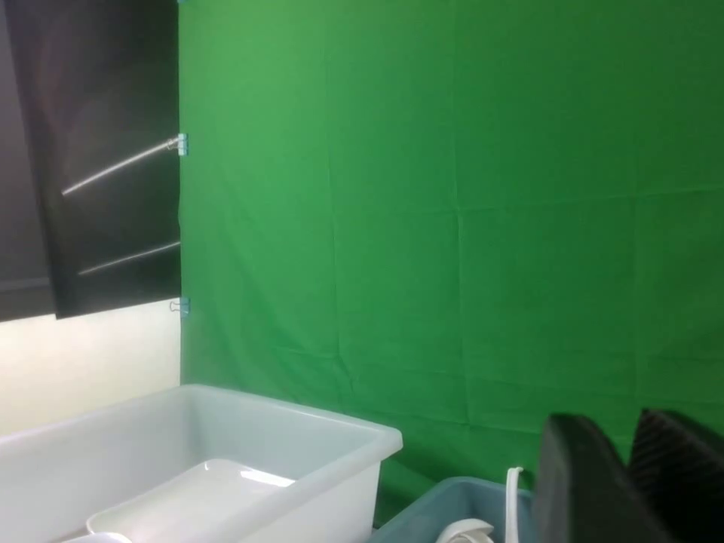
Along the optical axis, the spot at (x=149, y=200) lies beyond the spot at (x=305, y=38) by 0.36 metres.
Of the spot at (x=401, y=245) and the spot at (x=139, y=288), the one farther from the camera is the spot at (x=139, y=288).
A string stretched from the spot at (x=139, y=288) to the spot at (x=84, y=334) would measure 0.25 metres.
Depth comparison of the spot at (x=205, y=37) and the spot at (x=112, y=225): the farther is the spot at (x=112, y=225).
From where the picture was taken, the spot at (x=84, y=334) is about 1.47 metres away.
